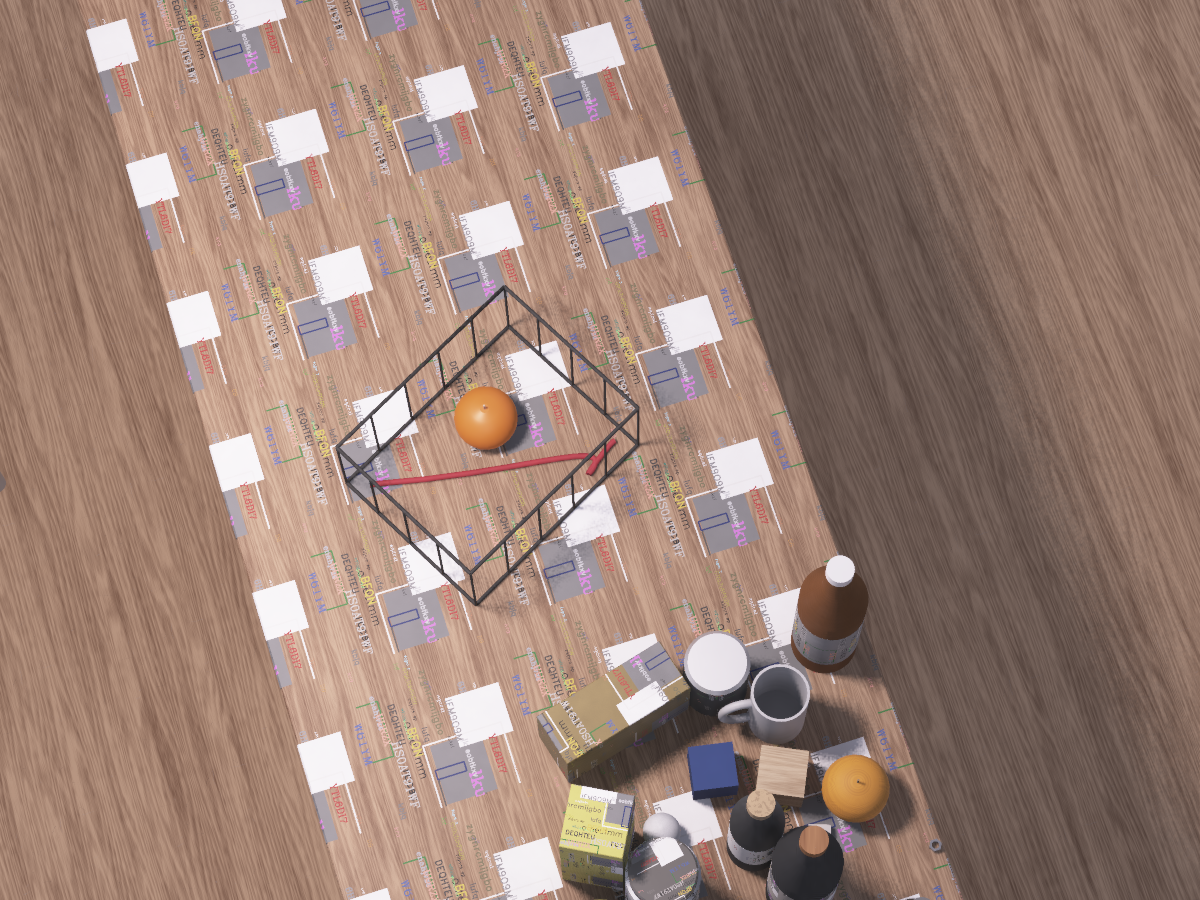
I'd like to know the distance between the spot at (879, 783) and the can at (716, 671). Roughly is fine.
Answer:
0.2 m.
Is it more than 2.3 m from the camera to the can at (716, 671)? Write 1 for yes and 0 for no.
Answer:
1
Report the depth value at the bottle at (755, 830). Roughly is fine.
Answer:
3.3 m.
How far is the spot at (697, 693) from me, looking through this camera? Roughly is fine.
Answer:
3.5 m.
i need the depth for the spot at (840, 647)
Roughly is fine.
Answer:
3.5 m.
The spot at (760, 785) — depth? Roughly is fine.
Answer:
3.5 m.
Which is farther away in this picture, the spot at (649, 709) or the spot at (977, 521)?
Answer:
The spot at (977, 521).
